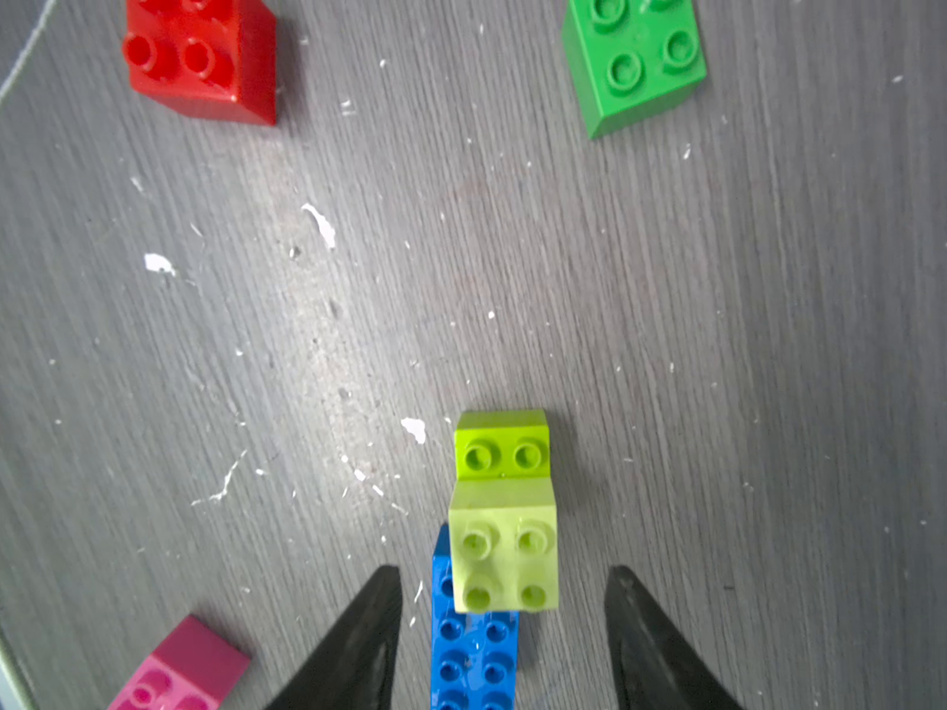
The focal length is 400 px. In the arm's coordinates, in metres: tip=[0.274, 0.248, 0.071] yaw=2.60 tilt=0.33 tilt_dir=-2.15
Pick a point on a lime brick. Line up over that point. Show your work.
Lime brick: pixel (500, 439)
Spot straight below the gripper: (520, 542)
Error right in the image ≈ -0.007 m
Error up in the image ≈ 0.021 m
Image right, in the arm's axes = (cos(yaw), sin(yaw)) = (cos(2.60), sin(2.60)) = (-0.857, 0.516)
Image up, in the arm's axes = (-sin(yaw), cos(yaw)) = (-0.516, -0.857)
Move = error right * image right + error up * image up = -0.007 * (-0.857, 0.516) + 0.021 * (-0.516, -0.857) = (-0.005, -0.022) m
New position = tip + move = (0.274, 0.248) + (-0.005, -0.022) = (0.269, 0.226) m
Length of the move = sqrt((-0.005)^2 + (-0.022)^2) = 0.023 m
Lined up before moving (within 0.02 m)? 0.023 >= 0.02, so no
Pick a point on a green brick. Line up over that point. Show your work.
Green brick: pixel (504, 511)
Spot straight below the gripper: (520, 542)
Error right in the image ≈ -0.005 m
Error up in the image ≈ 0.008 m
Image right, in the arm's axes = (cos(yaw), sin(yaw)) = (cos(2.60), sin(2.60)) = (-0.857, 0.516)
Image up, in the arm's axes = (-sin(yaw), cos(yaw)) = (-0.516, -0.857)
Move = error right * image right + error up * image up = -0.005 * (-0.857, 0.516) + 0.008 * (-0.516, -0.857) = (0.000, -0.009) m
New position = tip + move = (0.274, 0.248) + (0.000, -0.009) = (0.274, 0.239) m
Length of the move = sqrt(0.000^2 + (-0.009)^2) = 0.009 m
Lined up before moving (within 0.02 m)? 0.009 < 0.02, so yes
